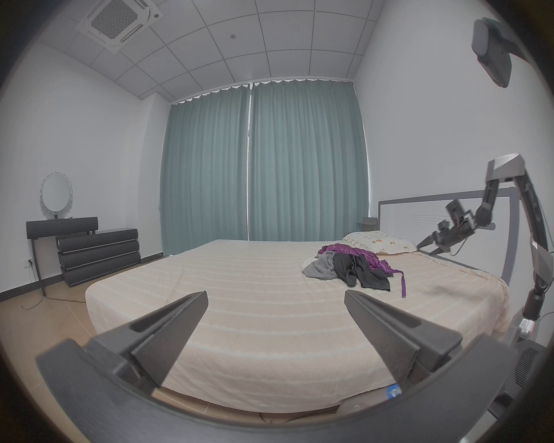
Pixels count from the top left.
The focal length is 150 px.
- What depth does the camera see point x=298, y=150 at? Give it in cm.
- Its depth is about 192.9 centimetres.
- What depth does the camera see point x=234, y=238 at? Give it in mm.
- I'd say 2103 millimetres.
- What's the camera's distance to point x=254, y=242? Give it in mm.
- I'd estimate 1644 millimetres.
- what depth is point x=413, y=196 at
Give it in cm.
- Point x=413, y=196 sits about 100.3 centimetres away.
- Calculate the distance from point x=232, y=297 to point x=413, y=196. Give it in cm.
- Around 152.0 centimetres, point to point.
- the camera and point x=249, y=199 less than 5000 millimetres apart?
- yep
